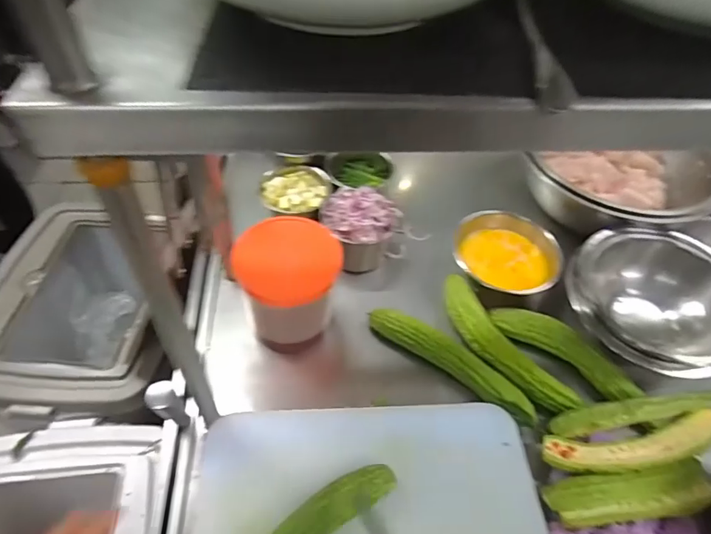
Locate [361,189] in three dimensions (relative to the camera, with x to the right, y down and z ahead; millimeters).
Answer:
(10, -127, 783)

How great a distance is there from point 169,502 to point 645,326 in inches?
27.71

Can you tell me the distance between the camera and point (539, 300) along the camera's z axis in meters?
0.789

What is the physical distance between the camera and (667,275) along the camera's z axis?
0.713 m

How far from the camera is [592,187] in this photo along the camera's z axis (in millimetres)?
866

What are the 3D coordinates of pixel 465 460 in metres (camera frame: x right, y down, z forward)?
(0.145, 0.255, 0.630)

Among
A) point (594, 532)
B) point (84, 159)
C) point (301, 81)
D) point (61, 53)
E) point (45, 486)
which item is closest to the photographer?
point (61, 53)

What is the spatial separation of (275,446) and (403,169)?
2.166 feet

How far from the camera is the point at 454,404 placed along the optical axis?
671 millimetres

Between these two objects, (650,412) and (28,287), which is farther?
(28,287)

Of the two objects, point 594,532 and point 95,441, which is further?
point 95,441

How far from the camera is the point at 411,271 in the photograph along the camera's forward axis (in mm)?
861

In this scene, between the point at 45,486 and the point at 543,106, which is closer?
the point at 543,106

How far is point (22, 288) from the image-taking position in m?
0.947

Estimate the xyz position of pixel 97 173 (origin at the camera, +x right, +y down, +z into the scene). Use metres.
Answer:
(-0.163, -0.059, 0.302)

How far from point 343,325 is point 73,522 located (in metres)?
0.435

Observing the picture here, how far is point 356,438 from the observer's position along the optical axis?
67.1 centimetres

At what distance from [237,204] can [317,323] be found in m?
0.321

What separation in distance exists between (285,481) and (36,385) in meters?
0.530

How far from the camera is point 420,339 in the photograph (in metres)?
0.692

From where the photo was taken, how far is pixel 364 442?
0.672 meters

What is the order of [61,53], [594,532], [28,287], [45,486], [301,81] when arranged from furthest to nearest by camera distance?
[28,287] → [45,486] → [594,532] → [301,81] → [61,53]

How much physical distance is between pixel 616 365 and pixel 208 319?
1.969 feet
